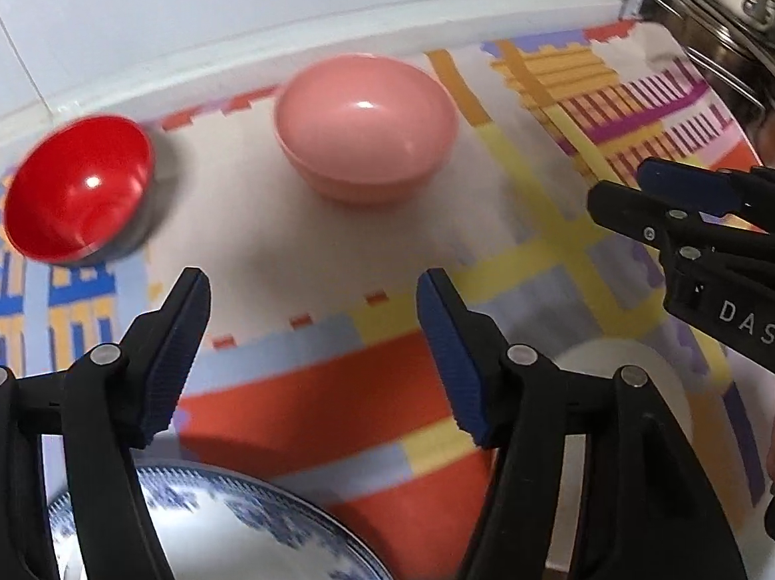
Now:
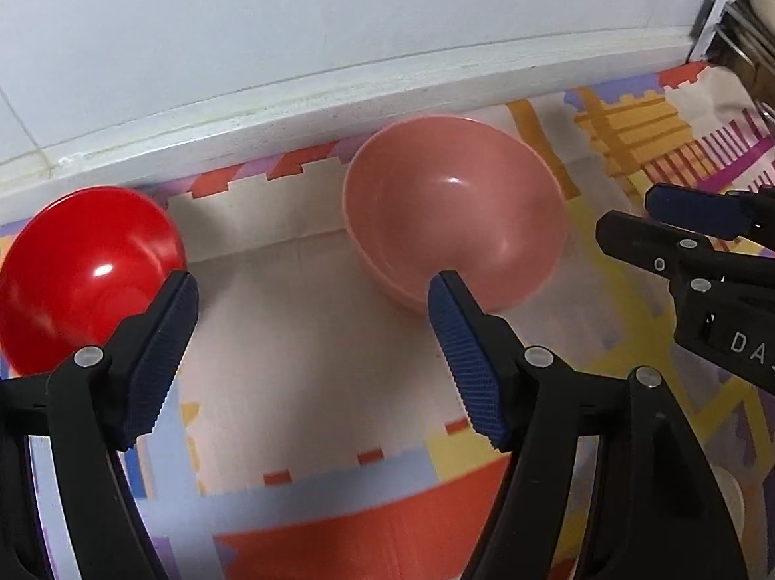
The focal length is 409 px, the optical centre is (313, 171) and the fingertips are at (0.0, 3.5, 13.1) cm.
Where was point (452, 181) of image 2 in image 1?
[365, 104]
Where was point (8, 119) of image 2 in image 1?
[19, 75]
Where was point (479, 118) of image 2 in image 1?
[387, 56]
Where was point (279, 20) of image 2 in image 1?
out of view
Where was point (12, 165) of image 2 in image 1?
[18, 115]
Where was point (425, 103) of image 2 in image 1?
[349, 52]
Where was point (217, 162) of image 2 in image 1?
[183, 103]
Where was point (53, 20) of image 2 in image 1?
out of view
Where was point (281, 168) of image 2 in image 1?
[233, 105]
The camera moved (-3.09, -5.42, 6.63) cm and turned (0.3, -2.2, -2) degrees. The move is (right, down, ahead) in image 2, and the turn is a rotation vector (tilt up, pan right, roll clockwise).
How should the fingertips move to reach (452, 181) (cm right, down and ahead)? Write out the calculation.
Same point in image 1: (365, 104)
Lens distortion: small
Corrected for the turn = (365, 104) rotated by (-0.3, 2.2, 2) degrees = (383, 108)
Disparity in y = 108 - 181 = -73 px
Pixels from centre = 108 - 171 = -63 px
Depth = (focal length * move down - pixels from centre * move ahead) / disparity = (409 * (-5.42) - (-63) * 6.63) / (-73) = (-2216.78 - (-417.69)) / (-73) = -1799.09 / (-73) = 24.6 cm
Right of the camera ~ 8.8 cm
Down from the camera ~ 0.6 cm
From the fingertips = (right, down, depth) - fingertips = (8.8, 0.6, 24.6) - (0.0, 3.5, 13.1) = (8.8, -2.9, 11.5) cm
Would closing now pinch that exact spot? no
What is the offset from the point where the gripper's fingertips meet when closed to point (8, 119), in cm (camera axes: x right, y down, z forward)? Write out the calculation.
Same point in image 1: (19, 75)
Lens distortion: too large to triangulate
Depth by eye ~ 21.6 cm
Right of the camera ~ -20.4 cm
Down from the camera ~ -3.4 cm
From the fingertips = (right, down, depth) - fingertips = (-20.4, -3.4, 21.6) - (0.0, 3.5, 13.1) = (-20.4, -6.9, 8.5) cm
Would closing now pinch that exact spot? no
